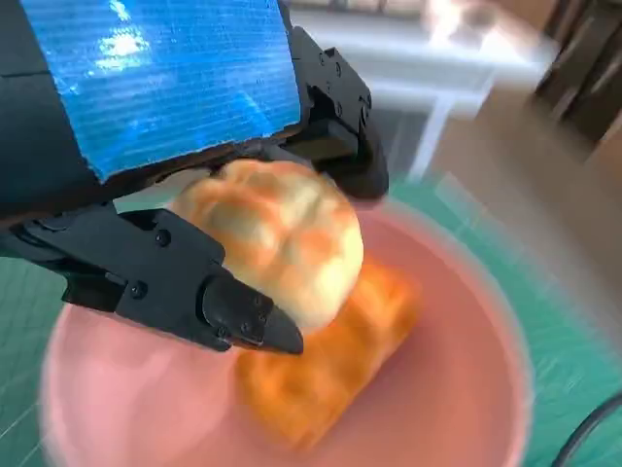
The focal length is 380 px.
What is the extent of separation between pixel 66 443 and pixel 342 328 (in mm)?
114

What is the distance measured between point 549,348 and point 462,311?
0.159m

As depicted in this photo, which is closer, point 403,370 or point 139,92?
point 139,92

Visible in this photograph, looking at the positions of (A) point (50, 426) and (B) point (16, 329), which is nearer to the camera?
(A) point (50, 426)

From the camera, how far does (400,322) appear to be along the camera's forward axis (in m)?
0.188

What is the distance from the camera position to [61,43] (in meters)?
0.049

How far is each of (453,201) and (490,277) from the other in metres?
0.119

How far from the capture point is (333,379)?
17.4cm

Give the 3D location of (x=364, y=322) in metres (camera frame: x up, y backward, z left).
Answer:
(-0.041, -0.180, -0.026)

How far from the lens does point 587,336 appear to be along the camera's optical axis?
0.302m

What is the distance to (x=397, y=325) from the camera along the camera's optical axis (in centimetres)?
18.6

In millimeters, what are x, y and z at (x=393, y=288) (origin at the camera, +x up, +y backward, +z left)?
(-27, -195, -43)

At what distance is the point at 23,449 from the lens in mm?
197

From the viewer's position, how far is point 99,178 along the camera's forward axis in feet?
0.180

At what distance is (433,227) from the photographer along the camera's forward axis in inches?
15.26

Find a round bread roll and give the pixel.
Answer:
(274, 236)

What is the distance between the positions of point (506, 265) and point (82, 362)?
1.137 ft

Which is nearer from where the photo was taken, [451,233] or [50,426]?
[50,426]
